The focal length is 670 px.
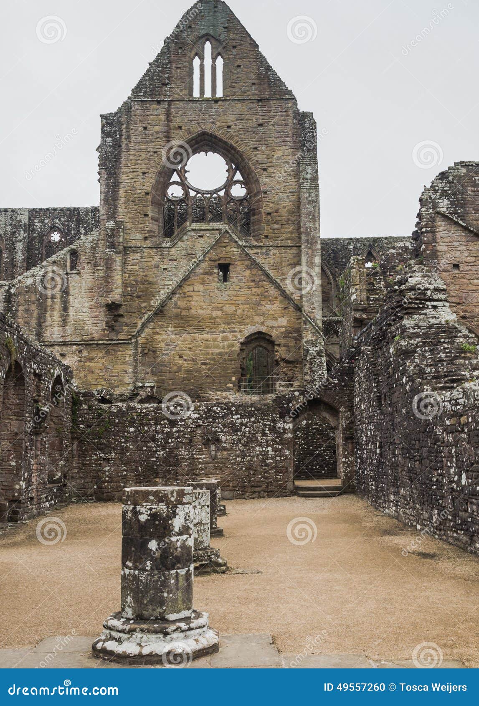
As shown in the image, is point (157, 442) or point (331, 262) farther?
point (331, 262)

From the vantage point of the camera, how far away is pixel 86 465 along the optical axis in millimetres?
14891

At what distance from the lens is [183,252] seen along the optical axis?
25.2 metres

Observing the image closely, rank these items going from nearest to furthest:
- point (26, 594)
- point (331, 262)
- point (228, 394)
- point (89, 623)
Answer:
point (89, 623)
point (26, 594)
point (228, 394)
point (331, 262)

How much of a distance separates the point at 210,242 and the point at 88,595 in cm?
2032

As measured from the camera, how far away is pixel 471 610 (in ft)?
16.4

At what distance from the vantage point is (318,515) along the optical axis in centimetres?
1148

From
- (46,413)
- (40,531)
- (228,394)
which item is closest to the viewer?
(40,531)

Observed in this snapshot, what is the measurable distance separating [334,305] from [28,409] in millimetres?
21077

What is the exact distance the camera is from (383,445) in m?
11.9

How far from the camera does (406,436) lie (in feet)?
32.7

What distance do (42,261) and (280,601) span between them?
2849 cm

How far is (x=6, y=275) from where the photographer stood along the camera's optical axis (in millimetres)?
31453

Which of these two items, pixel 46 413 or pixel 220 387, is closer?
pixel 46 413

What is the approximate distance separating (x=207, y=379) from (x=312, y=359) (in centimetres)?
340

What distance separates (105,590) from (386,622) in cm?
259

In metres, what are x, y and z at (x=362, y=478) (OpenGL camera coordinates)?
(2.58, -2.63, -14.12)

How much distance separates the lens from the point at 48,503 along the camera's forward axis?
12914mm

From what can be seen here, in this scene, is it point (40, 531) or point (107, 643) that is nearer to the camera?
point (107, 643)

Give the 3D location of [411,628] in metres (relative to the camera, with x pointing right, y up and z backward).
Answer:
(1.17, -1.87, -4.55)

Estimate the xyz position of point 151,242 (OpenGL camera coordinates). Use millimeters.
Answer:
(-3314, 4174, -25406)

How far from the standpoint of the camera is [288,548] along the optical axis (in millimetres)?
8352

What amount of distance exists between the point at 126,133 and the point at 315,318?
10.4 m
